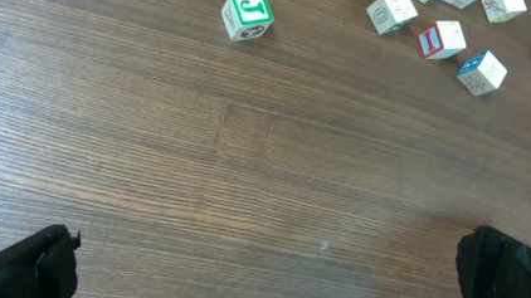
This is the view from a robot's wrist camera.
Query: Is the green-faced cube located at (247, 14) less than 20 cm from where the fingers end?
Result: No
